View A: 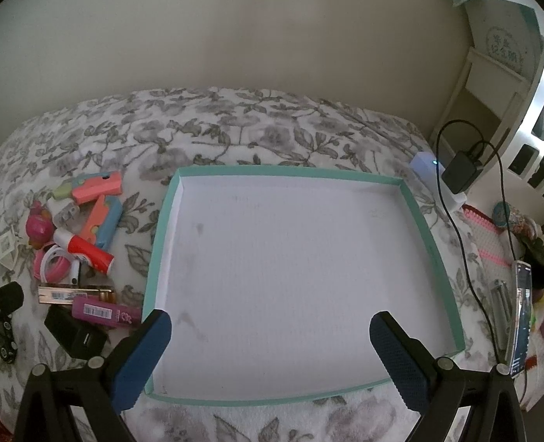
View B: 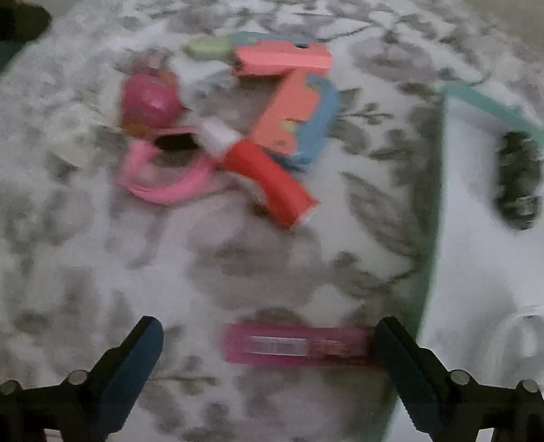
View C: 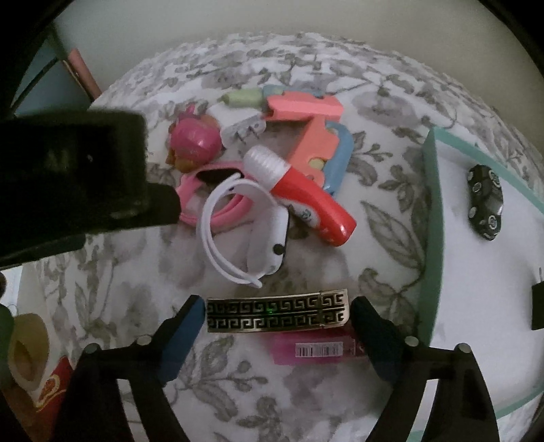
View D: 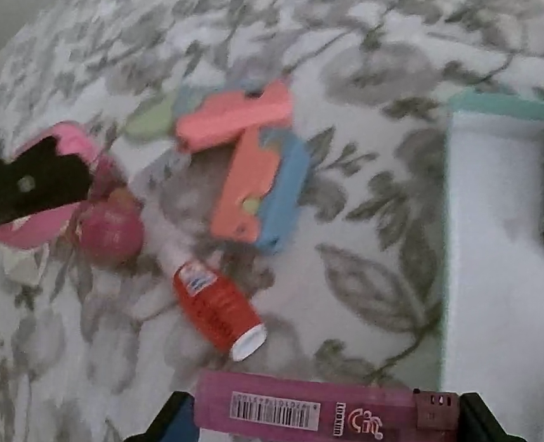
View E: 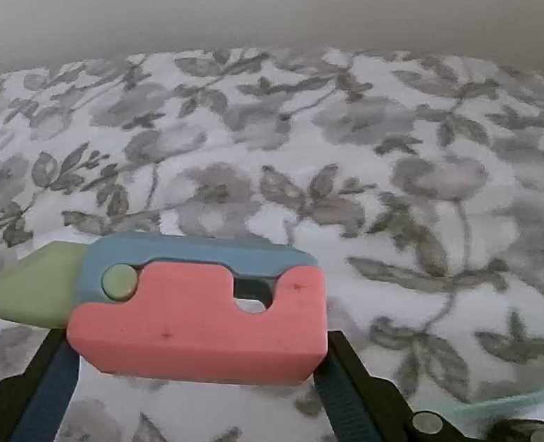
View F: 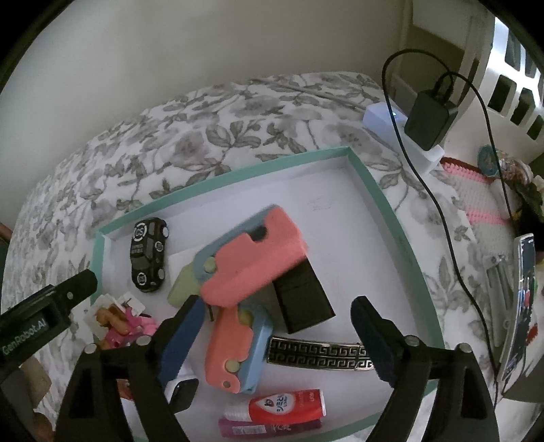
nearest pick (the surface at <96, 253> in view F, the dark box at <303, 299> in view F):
the dark box at <303, 299> in view F
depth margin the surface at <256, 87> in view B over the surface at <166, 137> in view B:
26 mm
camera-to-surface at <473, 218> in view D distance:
174 mm
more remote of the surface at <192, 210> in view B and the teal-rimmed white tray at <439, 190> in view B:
the surface at <192, 210> in view B
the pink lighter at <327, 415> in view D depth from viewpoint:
96 mm
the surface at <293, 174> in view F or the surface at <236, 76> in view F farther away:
the surface at <236, 76> in view F
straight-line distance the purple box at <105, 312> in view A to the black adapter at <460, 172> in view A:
469 mm
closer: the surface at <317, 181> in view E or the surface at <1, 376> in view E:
the surface at <1, 376> in view E
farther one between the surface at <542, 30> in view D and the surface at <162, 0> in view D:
the surface at <162, 0> in view D
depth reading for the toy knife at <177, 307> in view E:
109 mm
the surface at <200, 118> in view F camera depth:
276 mm
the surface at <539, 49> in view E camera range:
368 mm
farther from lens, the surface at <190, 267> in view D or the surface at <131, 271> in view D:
the surface at <131, 271> in view D
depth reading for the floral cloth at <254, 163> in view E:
307 mm
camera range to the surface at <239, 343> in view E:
106 mm
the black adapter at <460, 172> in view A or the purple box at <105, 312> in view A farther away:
the black adapter
